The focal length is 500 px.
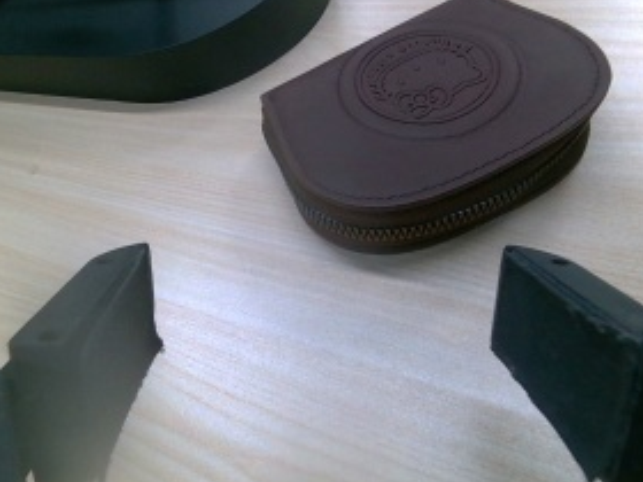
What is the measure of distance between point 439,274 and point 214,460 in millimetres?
88

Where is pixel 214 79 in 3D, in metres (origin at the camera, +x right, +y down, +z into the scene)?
(-0.051, -0.077, 0.234)

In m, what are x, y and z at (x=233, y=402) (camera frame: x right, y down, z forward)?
(-0.027, 0.050, 0.150)

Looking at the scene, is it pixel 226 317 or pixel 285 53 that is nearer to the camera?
pixel 226 317

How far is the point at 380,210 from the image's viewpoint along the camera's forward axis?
147mm

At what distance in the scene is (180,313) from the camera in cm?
17.2

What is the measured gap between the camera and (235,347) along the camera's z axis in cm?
16.1

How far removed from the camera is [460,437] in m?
0.13

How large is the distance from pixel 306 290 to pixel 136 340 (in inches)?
3.26

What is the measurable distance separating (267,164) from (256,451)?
0.365ft

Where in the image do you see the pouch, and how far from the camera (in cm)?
[435, 106], 16.4 cm

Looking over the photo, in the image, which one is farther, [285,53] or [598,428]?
[285,53]

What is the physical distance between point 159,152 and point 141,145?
1.3cm

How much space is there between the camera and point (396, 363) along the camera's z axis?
0.483 feet

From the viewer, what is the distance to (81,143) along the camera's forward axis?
241 millimetres

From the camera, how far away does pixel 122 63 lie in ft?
0.74

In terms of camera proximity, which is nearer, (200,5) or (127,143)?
(127,143)

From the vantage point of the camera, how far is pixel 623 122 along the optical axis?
0.18m
